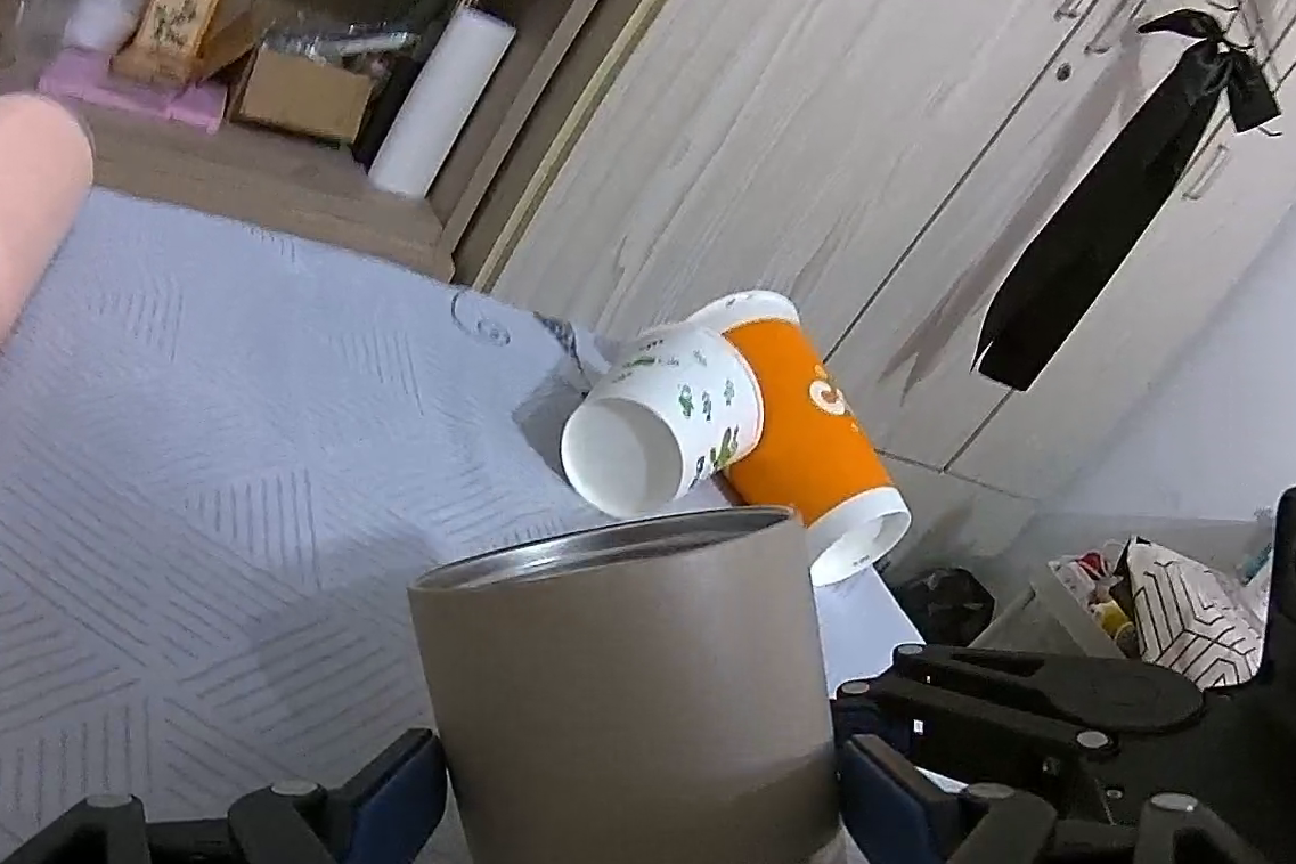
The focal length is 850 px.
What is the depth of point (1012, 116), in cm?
70.2
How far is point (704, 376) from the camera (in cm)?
34.3
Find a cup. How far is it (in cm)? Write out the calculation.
Position in the image: (678, 408)
Edge pixels: (617, 365), (700, 481)
Span in the image = √((700 - 617)² + (481 - 365)²) = 143 px
True span ≈ 5.7 cm
Depth = focal length · true span / span in the image = 850 · 5.7 / 143 = 33.9 cm
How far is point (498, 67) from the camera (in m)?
0.647
